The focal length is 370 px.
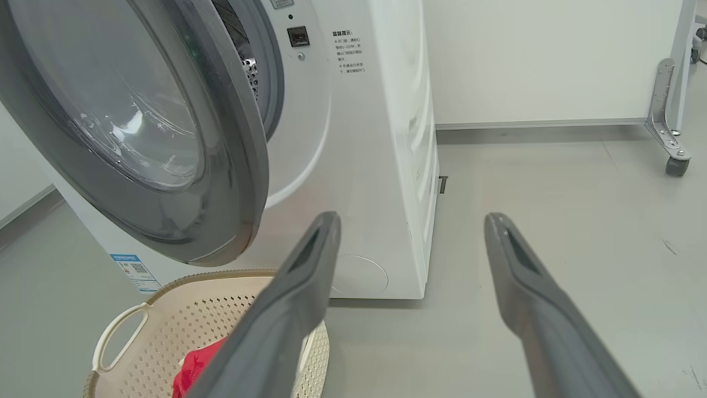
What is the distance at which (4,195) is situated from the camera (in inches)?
42.97

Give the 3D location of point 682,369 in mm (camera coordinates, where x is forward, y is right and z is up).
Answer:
(439, 436, -228)

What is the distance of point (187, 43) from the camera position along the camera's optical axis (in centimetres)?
26.5

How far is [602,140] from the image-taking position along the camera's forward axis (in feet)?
3.044

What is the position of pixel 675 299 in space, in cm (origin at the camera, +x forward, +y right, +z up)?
(52.1, 50.3, -15.9)

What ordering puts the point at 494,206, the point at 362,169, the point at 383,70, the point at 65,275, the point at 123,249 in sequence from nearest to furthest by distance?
the point at 383,70
the point at 362,169
the point at 123,249
the point at 494,206
the point at 65,275

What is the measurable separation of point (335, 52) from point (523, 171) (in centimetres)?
67.4

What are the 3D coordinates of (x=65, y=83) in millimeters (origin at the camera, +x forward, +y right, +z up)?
(512, -377, 152)

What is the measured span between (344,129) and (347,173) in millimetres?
62

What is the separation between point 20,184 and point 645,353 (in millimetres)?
1528

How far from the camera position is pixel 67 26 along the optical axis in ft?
1.540

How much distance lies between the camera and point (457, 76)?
36.12 inches

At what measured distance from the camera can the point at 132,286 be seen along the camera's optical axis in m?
0.835

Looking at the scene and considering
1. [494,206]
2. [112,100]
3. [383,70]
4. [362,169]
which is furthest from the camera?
[494,206]

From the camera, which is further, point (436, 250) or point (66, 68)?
point (436, 250)

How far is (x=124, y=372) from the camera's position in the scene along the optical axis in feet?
1.698

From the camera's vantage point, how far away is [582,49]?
791 millimetres

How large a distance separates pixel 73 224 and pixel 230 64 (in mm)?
1104

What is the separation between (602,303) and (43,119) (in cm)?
84.4

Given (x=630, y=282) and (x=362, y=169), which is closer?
(x=362, y=169)

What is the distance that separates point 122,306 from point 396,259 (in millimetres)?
586

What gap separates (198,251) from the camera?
45.0 centimetres

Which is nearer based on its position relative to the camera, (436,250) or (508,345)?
(508,345)
